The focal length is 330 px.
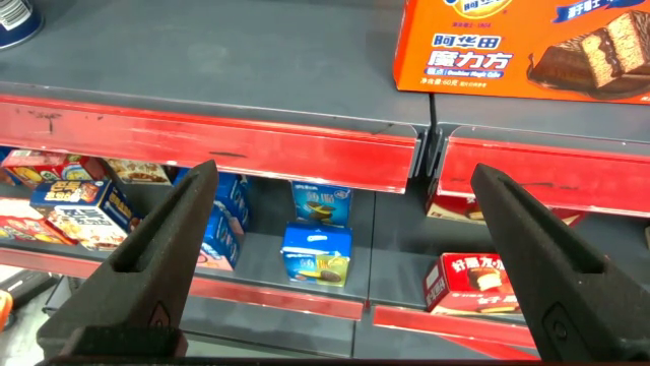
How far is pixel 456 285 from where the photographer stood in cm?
48.6

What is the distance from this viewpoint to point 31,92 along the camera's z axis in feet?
0.797

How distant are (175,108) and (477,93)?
213mm

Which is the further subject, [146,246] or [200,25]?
[200,25]

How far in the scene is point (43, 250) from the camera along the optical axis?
2.044ft

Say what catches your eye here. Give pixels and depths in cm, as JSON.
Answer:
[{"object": "orange box", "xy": [518, 46], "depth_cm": 20.2}]

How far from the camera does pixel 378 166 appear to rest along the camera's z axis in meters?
0.233

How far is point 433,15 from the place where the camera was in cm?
19.3

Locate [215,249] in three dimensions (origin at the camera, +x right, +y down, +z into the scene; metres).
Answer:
(-0.167, 0.105, 0.515)

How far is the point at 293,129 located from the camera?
22.4 centimetres

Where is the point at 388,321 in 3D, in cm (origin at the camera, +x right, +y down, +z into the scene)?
(11.7, 25.2, 59.6)

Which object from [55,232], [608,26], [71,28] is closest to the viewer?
[608,26]

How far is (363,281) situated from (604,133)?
45.9cm

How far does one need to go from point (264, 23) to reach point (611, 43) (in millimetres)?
246

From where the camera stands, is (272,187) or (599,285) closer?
(599,285)

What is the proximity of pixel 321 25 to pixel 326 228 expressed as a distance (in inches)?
11.85

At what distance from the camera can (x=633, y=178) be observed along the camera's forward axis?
0.214 metres

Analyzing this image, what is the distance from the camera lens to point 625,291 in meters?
0.072
